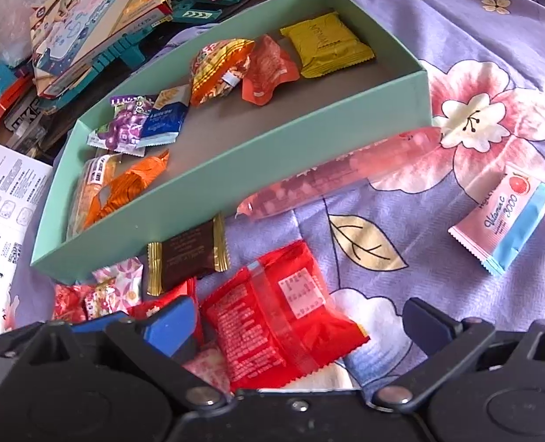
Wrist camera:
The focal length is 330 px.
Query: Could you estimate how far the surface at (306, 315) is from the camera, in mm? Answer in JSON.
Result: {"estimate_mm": 169}
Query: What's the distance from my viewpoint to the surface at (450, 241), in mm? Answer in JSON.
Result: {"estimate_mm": 170}
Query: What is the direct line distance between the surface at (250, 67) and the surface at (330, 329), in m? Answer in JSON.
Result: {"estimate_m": 0.29}
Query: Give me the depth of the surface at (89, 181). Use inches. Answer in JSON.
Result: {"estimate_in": 12}
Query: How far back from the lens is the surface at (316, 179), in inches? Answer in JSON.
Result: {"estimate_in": 9}
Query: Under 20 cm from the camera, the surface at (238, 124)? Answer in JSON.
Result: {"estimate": false}
